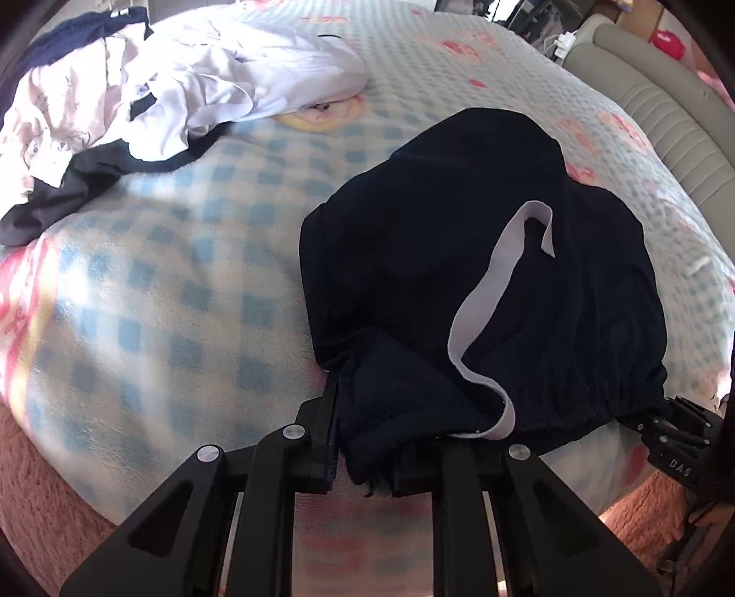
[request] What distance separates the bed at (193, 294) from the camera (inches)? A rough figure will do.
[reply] 4
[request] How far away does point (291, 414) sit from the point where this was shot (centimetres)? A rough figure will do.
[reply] 10
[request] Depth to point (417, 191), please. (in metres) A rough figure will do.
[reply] 0.14
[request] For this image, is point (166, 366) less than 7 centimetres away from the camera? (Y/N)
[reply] N.
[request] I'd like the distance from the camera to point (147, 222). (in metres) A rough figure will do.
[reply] 0.12
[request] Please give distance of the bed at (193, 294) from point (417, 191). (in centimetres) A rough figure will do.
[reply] 12
